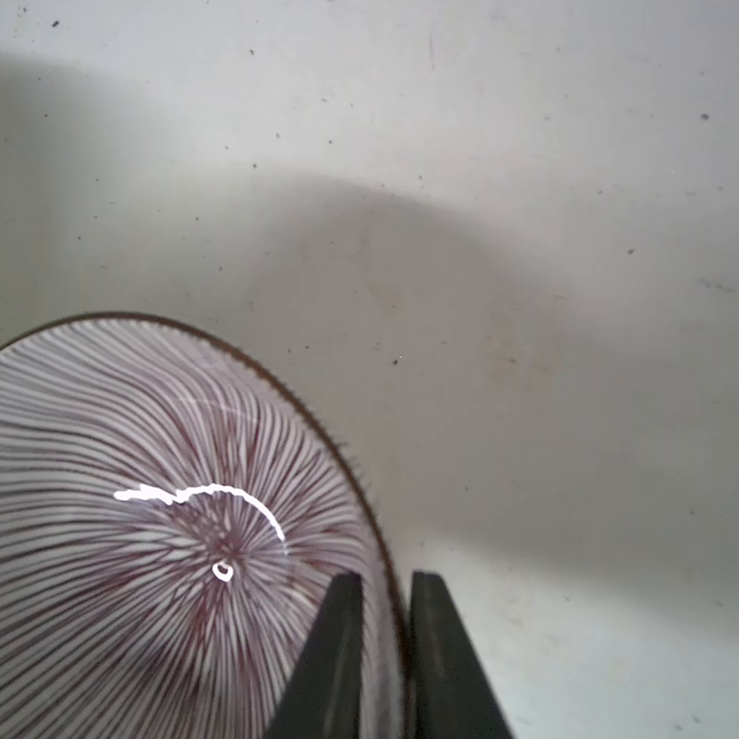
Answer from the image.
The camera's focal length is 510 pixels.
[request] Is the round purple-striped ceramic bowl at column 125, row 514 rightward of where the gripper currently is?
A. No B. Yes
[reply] A.
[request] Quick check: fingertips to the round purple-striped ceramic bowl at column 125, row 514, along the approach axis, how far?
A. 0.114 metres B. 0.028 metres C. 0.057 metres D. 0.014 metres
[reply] B.
